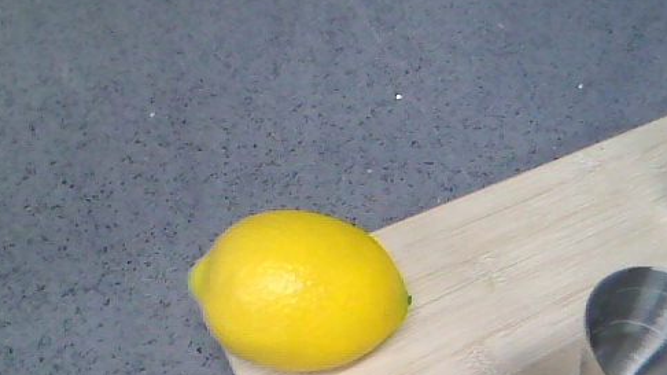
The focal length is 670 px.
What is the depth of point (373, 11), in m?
0.483
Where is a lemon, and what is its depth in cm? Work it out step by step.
Pixel: (298, 291)
Endpoints: (212, 331), (382, 249)
Apparent size = sqrt((382 - 212)**2 + (331 - 249)**2) = 189 px
Real size ~ 7.5 cm
Depth = focal length * real size / apparent size = 670 * 7.5 / 189 = 26.6 cm
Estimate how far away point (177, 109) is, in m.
0.413
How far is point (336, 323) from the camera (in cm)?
26.2
